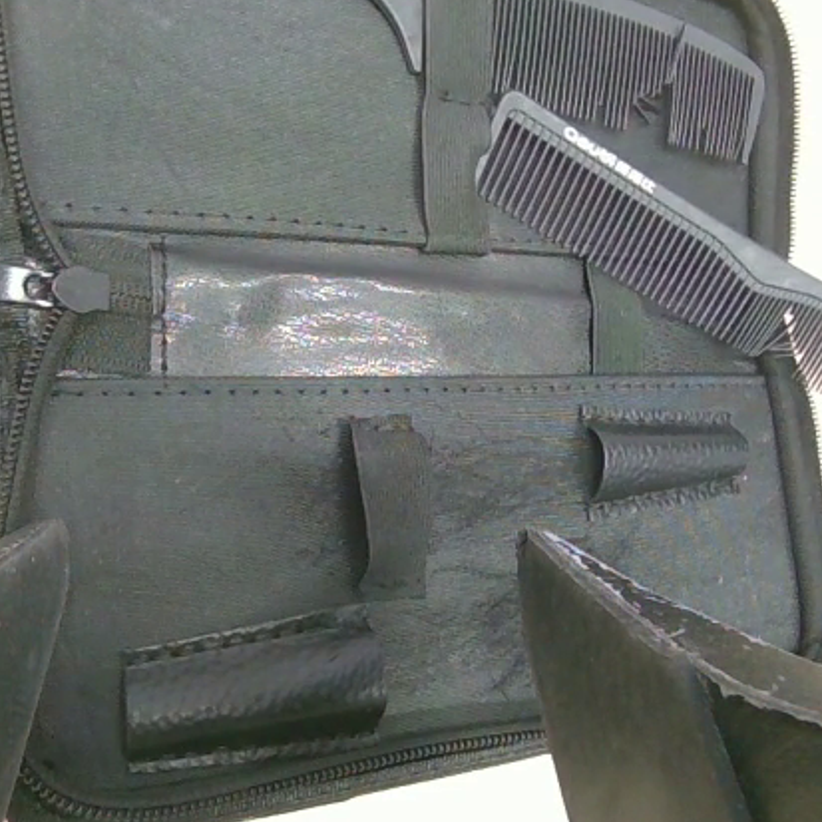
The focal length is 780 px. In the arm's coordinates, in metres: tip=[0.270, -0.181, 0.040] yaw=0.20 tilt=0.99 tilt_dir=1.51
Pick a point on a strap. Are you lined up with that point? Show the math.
Strap: pixel (458, 225)
Spot straight below the gripper: (259, 549)
Offset right in the picture: about 0.049 m
Offset up in the picture: about 0.078 m
Picture right, in the arm's axes = (cos(yaw), sin(yaw)) = (cos(0.20), sin(0.20)) = (0.980, 0.199)
Picture up, in the arm's axes = (-sin(yaw), cos(yaw)) = (-0.199, 0.980)
Move = offset right * picture right + offset up * picture up = 0.049 * (0.980, 0.199) + 0.078 * (-0.199, 0.980) = (0.032, 0.086) m
Target = tip + move = (0.270, -0.181) + (0.032, 0.086) = (0.302, -0.095) m
Length of the move = sqrt(0.032^2 + 0.086^2) = 0.092 m
Lined up (within 0.02 m)? 0.092 >= 0.02, so no
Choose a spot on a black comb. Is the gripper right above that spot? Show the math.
Black comb: pixel (554, 180)
Spot straight below the gripper: (259, 549)
Offset right in the picture: about 0.079 m
Offset up in the picture: about 0.094 m
Picture right, in the arm's axes = (cos(yaw), sin(yaw)) = (cos(0.20), sin(0.20)) = (0.980, 0.199)
Picture up, in the arm's axes = (-sin(yaw), cos(yaw)) = (-0.199, 0.980)
Move = offset right * picture right + offset up * picture up = 0.079 * (0.980, 0.199) + 0.094 * (-0.199, 0.980) = (0.059, 0.108) m
Target = tip + move = (0.270, -0.181) + (0.059, 0.108) = (0.329, -0.073) m
Length of the move = sqrt(0.059^2 + 0.108^2) = 0.123 m
Lined up (within 0.02 m)? 0.123 >= 0.02, so no
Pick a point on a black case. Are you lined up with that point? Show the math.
Black case: pixel (293, 450)
Spot straight below the gripper: (259, 549)
Offset right in the picture: about 0.008 m
Offset up in the picture: about 0.021 m
Picture right, in the arm's axes = (cos(yaw), sin(yaw)) = (cos(0.20), sin(0.20)) = (0.980, 0.199)
Picture up, in the arm's axes = (-sin(yaw), cos(yaw)) = (-0.199, 0.980)
Move = offset right * picture right + offset up * picture up = 0.008 * (0.980, 0.199) + 0.021 * (-0.199, 0.980) = (0.004, 0.022) m
Target = tip + move = (0.270, -0.181) + (0.004, 0.022) = (0.274, -0.159) m
Length of the move = sqrt(0.004^2 + 0.022^2) = 0.022 m
Lined up (within 0.02 m)? 0.022 >= 0.02, so no
